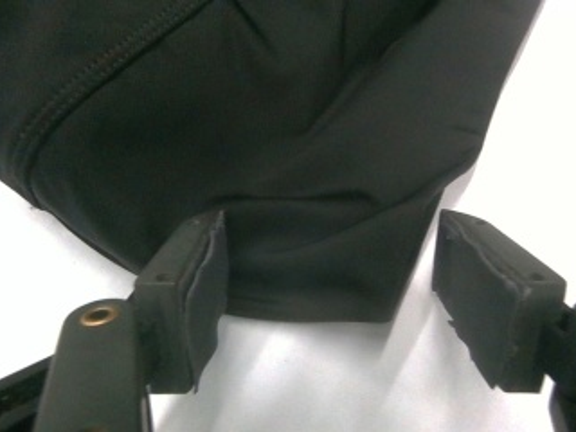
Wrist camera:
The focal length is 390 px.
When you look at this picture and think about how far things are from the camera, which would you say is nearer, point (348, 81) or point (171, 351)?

Point (171, 351)

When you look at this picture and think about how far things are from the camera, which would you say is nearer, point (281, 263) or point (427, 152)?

Point (281, 263)

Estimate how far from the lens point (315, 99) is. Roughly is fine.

0.13 m

